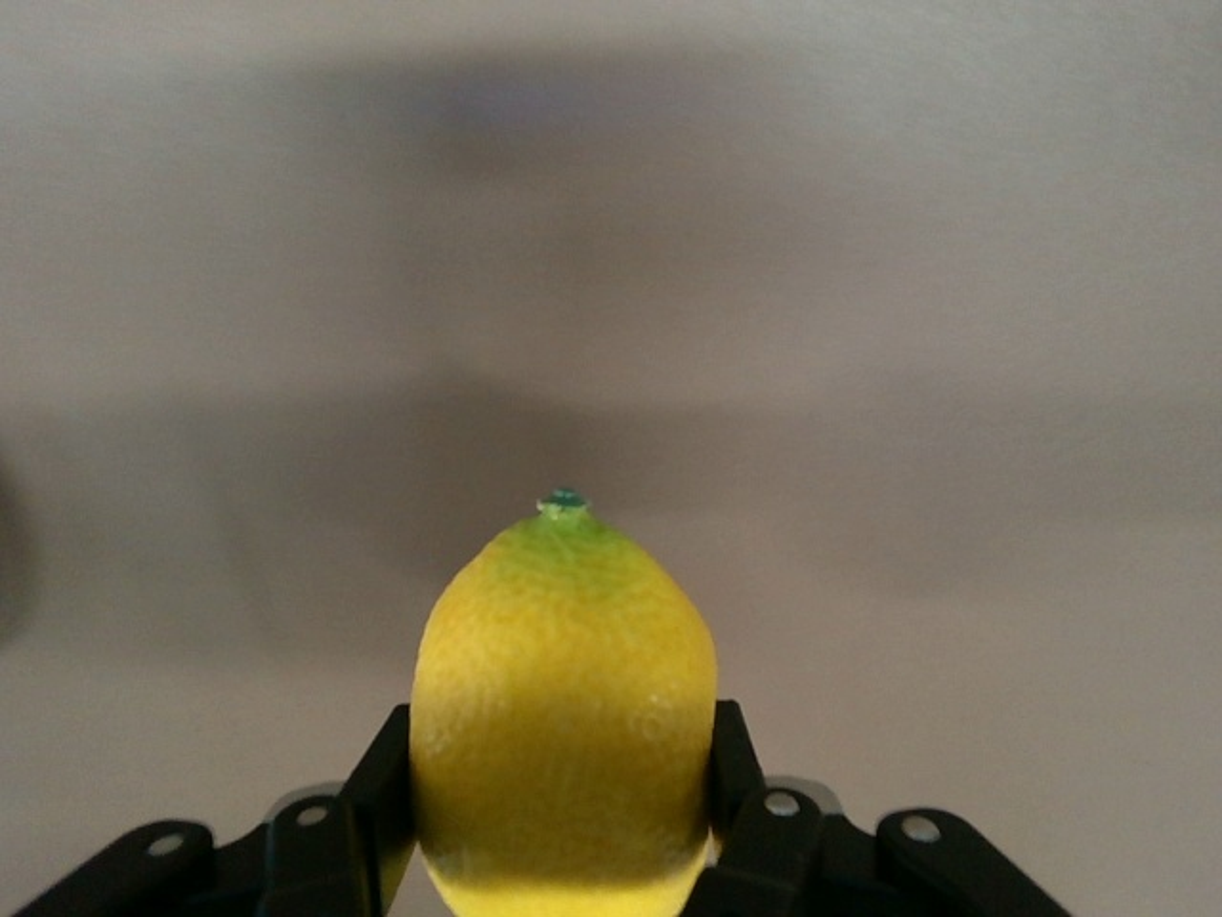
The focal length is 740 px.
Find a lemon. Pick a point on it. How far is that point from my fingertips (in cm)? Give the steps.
Where the fingertips would meet: at (567, 730), depth ≈ 16.4 cm
Lemon: at (566, 682), depth ≈ 12.6 cm
Forward = object depth - fingertip depth = 12.6 - 16.4 = -3.8 cm
Right of the fingertips ≈ 0.2 cm
Down from the fingertips ≈ -2.2 cm
Total distance = √(forward² + right² + down²) = √((-3.8)² + 0.2² + (-2.2)²) = 4.4 cm
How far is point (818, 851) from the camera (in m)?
0.104
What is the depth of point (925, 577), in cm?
26.4
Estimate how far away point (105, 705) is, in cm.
35.1
